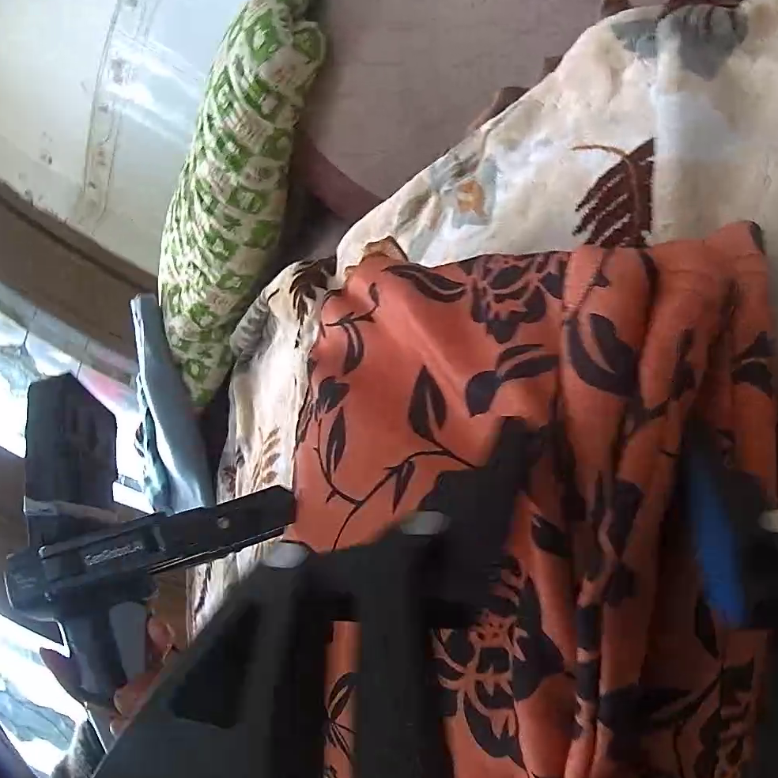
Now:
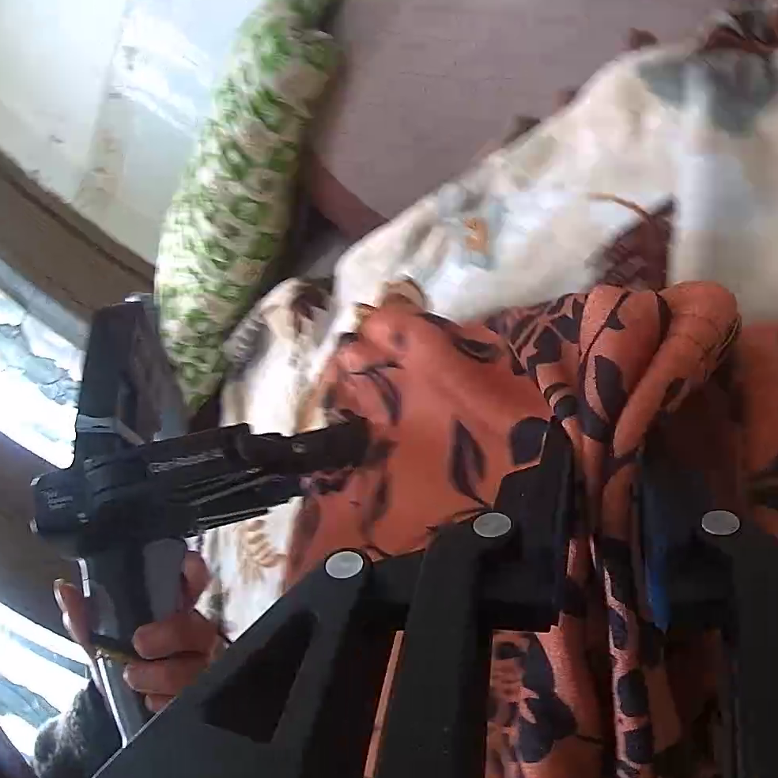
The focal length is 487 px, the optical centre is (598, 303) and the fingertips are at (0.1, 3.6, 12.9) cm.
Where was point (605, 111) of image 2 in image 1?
[586, 71]
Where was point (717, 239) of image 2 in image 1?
[694, 165]
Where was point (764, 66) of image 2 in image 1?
[729, 16]
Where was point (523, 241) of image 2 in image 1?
[516, 195]
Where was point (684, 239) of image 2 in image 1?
[664, 168]
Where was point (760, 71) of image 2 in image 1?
[726, 20]
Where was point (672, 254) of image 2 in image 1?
[654, 186]
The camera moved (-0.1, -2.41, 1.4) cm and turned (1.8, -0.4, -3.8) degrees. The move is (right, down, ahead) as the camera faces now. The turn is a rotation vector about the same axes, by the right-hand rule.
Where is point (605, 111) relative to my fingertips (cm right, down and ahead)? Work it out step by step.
Match in image 1: (586, 71)
Lens distortion: too large to triangulate
Depth ≈ 27.3 cm
Right of the camera ≈ 0.4 cm
Down from the camera ≈ -11.3 cm
From the fingertips = (right, down, depth) − fingertips = (0.4, -11.3, 27.3) − (0.1, 3.6, 12.9) = (0.3, -14.9, 14.4) cm
Is that point where the fingertips would close? no
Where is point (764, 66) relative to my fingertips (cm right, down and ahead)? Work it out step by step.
Match in image 1: (729, 16)
Lens distortion: too large to triangulate
Depth ≈ 20.5 cm
Right of the camera ≈ 8.0 cm
Down from the camera ≈ -11.4 cm
From the fingertips = (right, down, depth) − fingertips = (8.0, -11.4, 20.5) − (0.1, 3.6, 12.9) = (7.9, -15.0, 7.6) cm
Is that point where the fingertips would close? no
